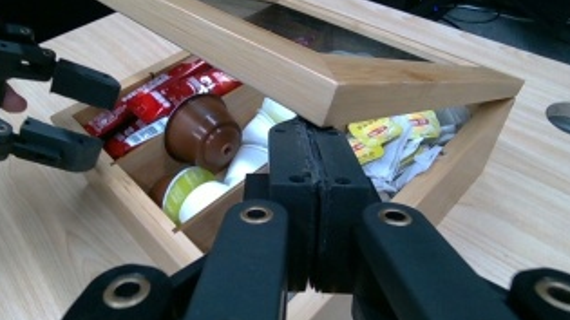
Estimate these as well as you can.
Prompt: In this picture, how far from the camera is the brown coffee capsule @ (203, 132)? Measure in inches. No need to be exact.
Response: 10 inches.

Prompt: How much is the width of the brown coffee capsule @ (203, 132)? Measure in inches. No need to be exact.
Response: 2 inches.

